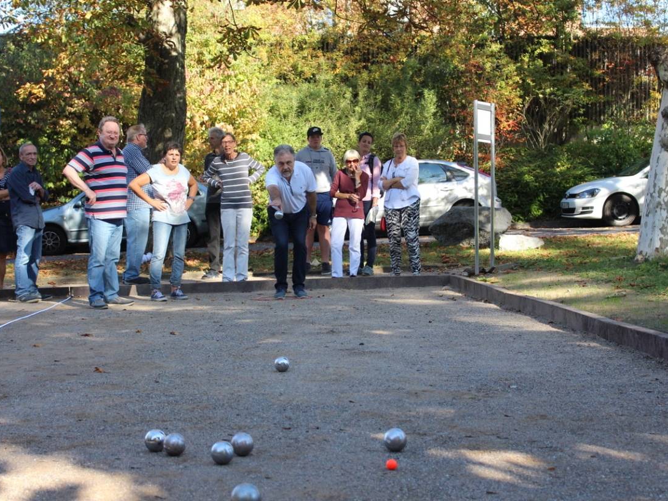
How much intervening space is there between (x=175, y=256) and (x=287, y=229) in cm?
145

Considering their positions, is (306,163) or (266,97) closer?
(306,163)

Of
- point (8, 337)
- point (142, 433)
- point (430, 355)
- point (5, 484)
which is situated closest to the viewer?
point (5, 484)

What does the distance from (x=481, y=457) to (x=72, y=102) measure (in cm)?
2266

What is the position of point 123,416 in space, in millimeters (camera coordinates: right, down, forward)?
(-1203, 947, 5538)

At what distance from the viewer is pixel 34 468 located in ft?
14.7

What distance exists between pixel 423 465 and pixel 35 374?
3.58 metres

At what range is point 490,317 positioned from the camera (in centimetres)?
993

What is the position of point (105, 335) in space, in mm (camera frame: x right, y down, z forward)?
(-2120, 790, 9025)

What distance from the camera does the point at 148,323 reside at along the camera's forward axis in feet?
32.4

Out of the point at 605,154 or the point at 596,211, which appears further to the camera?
the point at 605,154

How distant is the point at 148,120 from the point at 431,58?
50.5 feet

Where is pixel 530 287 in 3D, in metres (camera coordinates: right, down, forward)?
(2.30, 0.43, 11.42)

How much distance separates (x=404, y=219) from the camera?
1352cm

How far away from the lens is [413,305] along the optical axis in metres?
11.1

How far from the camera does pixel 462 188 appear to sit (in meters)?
21.2

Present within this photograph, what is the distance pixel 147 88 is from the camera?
15.9m

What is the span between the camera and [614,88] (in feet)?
105

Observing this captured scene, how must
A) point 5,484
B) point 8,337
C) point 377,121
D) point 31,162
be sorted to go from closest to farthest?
1. point 5,484
2. point 8,337
3. point 31,162
4. point 377,121

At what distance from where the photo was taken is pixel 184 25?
663 inches

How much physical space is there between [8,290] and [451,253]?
8024 millimetres

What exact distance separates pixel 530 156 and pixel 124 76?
15570mm
